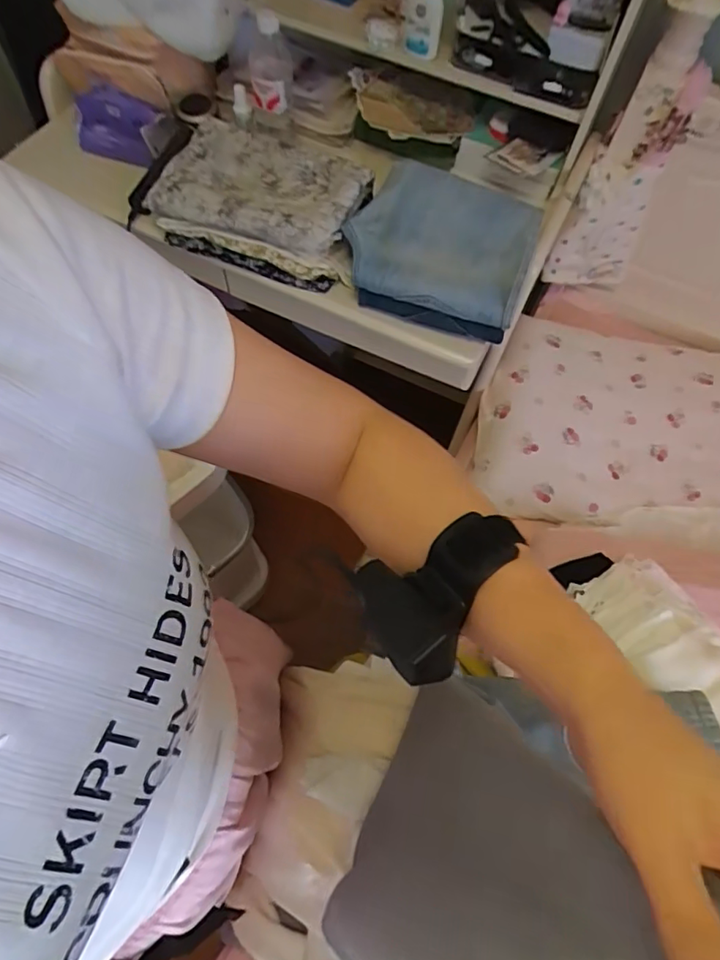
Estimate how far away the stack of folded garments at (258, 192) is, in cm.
91.2
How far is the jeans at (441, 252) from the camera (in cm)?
86.6
